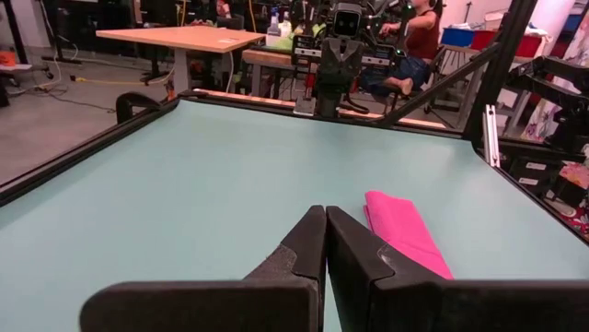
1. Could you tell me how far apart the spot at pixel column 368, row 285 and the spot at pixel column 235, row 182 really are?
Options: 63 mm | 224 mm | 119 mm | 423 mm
423 mm
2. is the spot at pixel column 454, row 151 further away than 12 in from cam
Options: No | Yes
Yes
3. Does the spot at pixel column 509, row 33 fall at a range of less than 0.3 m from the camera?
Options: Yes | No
No
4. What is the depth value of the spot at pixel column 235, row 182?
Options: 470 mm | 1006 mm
470 mm
